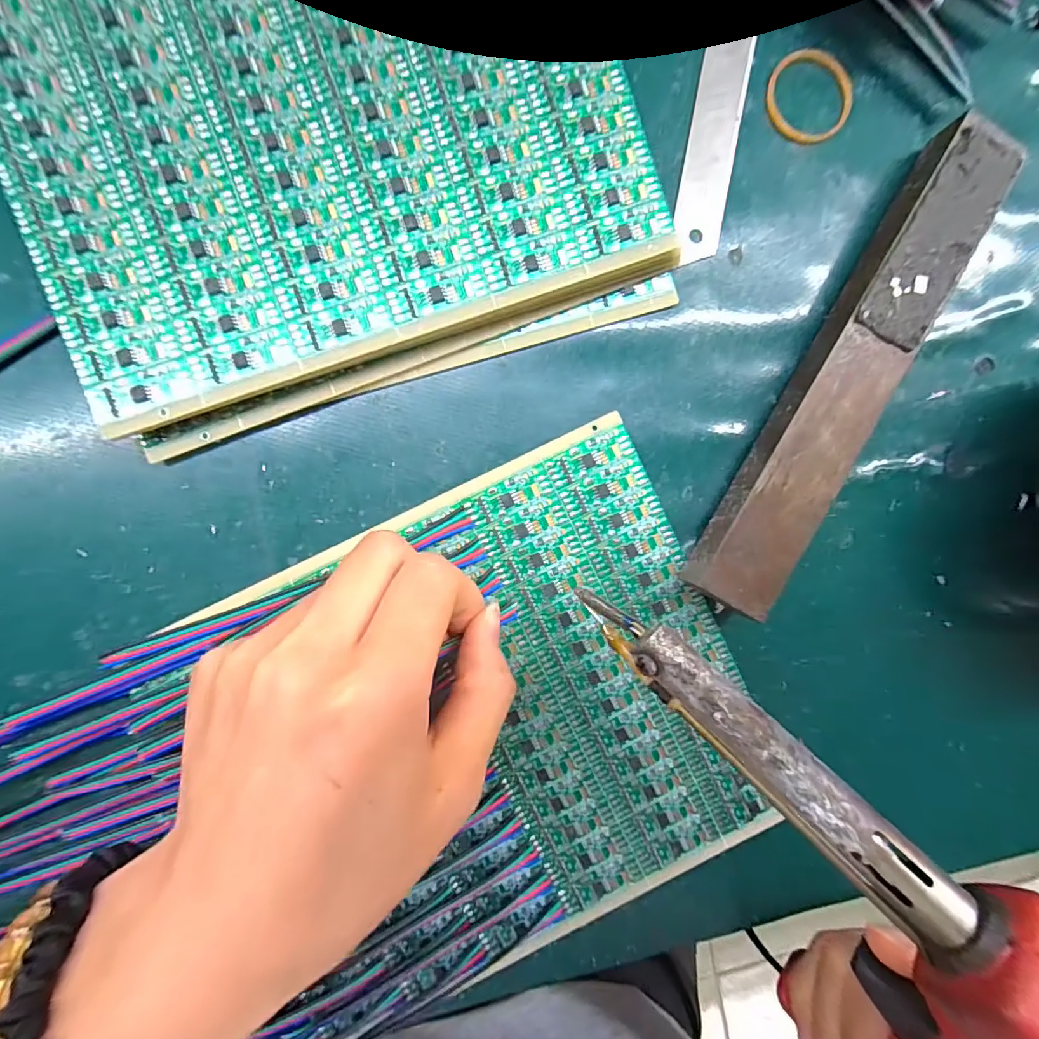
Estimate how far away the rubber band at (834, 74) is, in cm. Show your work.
Edge pixels: (809, 48), (809, 145)
True size ≈ 3.6 cm
Size in the image = 145 - 48 = 97 px
Focal length ≈ 480 px
Depth = focal length * true size / size in the image = 480 * 3.6 / 97 = 17.8 cm
